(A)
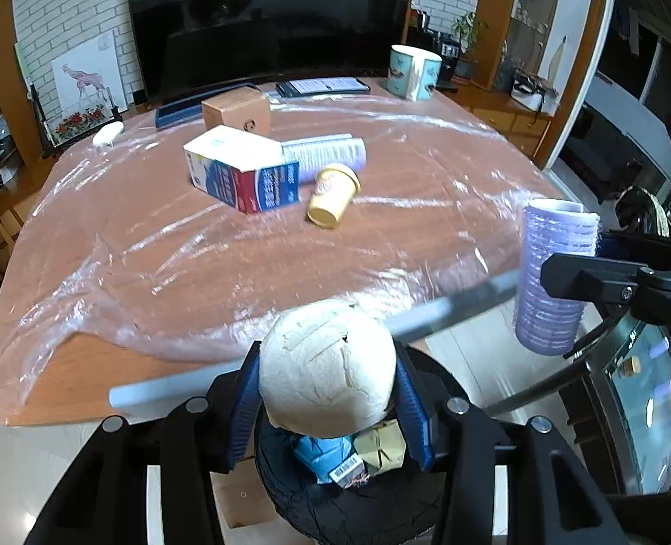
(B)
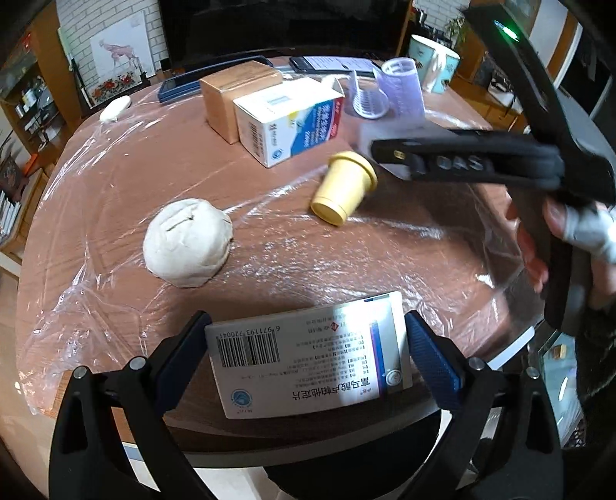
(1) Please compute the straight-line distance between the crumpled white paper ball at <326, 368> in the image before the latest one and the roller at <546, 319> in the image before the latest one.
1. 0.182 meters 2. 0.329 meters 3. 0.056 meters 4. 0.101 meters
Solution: 4
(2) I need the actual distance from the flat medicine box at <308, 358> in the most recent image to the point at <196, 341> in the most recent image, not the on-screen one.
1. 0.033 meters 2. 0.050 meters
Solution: 2
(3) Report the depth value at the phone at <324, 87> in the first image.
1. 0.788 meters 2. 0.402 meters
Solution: 2
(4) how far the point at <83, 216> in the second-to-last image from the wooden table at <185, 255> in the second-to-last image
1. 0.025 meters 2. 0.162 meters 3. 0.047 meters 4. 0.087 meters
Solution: 2
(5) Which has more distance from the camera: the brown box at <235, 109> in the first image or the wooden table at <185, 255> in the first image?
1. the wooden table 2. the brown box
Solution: 2
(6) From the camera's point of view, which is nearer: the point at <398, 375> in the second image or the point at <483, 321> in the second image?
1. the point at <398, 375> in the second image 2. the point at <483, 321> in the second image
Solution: 1
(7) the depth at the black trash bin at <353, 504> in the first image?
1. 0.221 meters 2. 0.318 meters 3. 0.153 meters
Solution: 2
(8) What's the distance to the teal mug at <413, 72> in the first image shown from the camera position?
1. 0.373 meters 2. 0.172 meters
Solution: 1
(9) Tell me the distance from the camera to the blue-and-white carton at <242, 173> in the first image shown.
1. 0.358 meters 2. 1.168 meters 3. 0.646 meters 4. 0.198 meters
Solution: 4
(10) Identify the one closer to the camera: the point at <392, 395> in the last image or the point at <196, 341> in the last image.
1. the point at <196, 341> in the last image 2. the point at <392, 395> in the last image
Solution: 1
